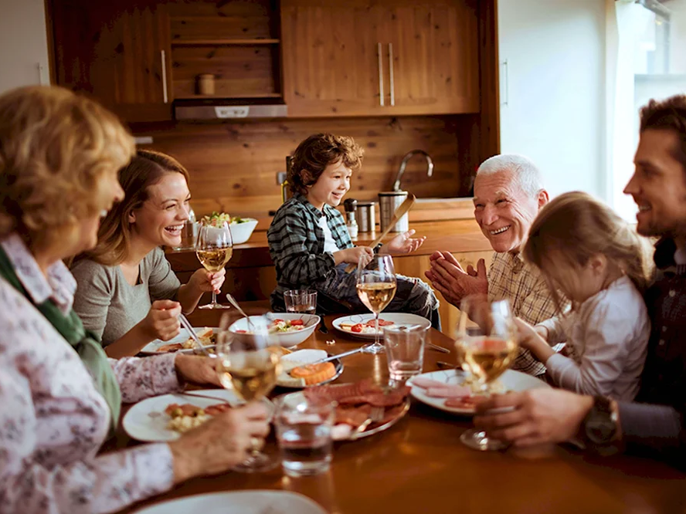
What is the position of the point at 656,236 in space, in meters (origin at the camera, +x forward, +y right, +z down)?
(1.40, 0.64, -0.04)

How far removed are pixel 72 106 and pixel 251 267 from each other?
8.87 feet

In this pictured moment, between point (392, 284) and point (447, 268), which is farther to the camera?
point (447, 268)

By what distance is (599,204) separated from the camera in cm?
136

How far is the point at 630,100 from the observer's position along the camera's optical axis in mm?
4811

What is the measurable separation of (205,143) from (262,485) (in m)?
4.18

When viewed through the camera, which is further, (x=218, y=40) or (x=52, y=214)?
(x=218, y=40)

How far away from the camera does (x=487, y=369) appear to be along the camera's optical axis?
1089mm

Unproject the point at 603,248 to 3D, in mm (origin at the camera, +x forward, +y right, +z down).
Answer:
(1336, 504, -16)

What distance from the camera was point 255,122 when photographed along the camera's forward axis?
4.89m

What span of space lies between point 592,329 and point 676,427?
0.25 m

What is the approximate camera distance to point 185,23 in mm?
4636

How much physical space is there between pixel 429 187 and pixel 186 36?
2092 mm

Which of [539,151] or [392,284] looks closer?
[392,284]

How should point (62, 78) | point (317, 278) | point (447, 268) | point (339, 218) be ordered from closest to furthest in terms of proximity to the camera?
point (447, 268)
point (317, 278)
point (339, 218)
point (62, 78)

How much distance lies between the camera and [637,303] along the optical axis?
51.6 inches

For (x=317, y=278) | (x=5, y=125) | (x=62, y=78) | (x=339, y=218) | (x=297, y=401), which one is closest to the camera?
(x=5, y=125)

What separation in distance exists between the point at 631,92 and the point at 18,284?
473 centimetres

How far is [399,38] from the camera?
15.6 ft

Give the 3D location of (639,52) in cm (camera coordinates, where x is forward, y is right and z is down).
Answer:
(471, 202, -139)

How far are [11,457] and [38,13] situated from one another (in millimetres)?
3981

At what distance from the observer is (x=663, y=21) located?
4.38m

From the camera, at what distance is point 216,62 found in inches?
187
